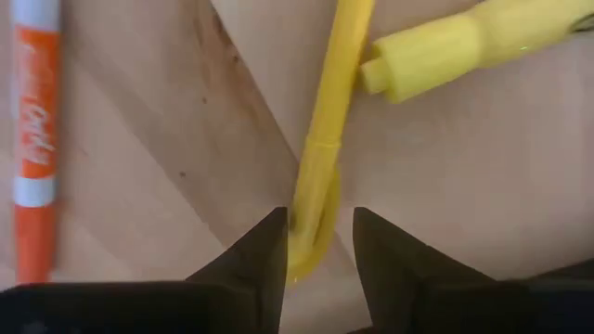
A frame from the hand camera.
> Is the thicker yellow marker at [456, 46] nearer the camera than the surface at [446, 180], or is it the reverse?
the thicker yellow marker at [456, 46]
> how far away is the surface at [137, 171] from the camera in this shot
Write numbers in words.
eleven centimetres
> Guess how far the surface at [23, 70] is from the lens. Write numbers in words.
nine centimetres
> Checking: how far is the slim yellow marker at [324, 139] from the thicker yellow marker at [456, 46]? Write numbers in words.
four centimetres
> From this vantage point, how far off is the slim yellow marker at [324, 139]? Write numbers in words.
ten centimetres
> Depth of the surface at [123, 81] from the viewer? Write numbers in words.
ten centimetres
